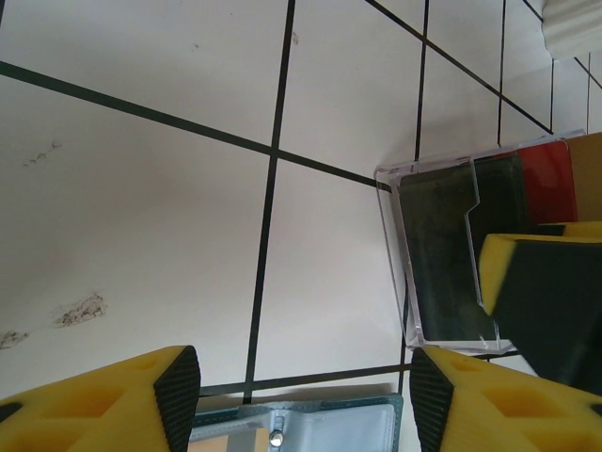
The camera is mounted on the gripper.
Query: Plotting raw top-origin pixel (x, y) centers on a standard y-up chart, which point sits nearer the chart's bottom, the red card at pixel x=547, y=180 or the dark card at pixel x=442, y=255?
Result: The red card.
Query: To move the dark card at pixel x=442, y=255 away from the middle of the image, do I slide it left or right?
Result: Right.
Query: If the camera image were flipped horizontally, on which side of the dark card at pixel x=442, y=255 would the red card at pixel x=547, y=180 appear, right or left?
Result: Left.
